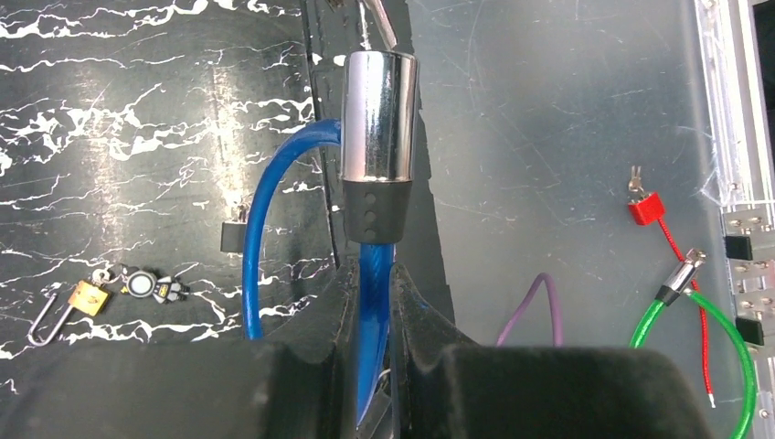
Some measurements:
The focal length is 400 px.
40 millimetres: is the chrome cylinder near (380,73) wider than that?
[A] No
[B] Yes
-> [A]
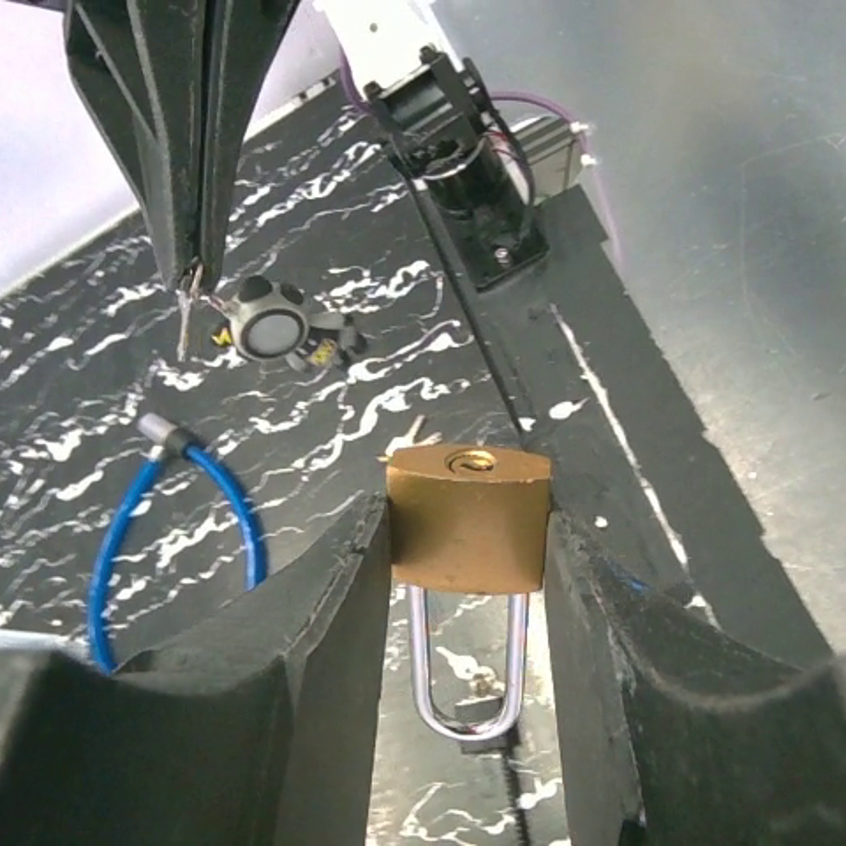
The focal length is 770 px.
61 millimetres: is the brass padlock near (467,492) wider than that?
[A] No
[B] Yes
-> [A]
